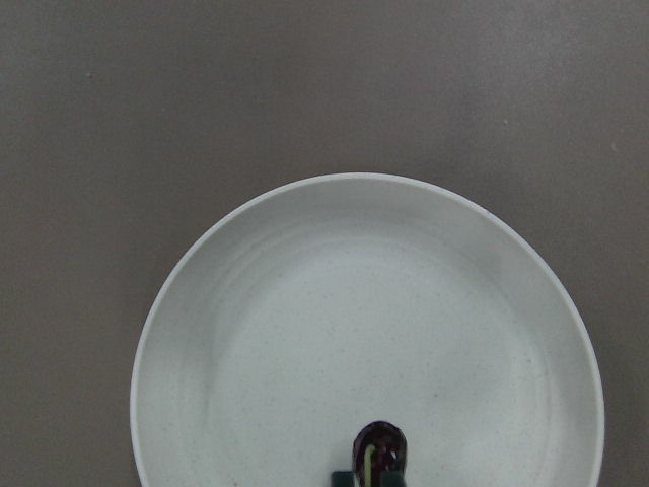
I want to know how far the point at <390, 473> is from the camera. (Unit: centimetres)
19.5 centimetres

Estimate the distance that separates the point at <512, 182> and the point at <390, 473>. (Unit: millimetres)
146 millimetres

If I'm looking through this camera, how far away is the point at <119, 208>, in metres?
0.250 metres

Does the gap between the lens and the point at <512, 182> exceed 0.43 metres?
nope

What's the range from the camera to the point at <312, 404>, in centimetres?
21.9 centimetres

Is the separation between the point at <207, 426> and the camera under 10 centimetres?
nope

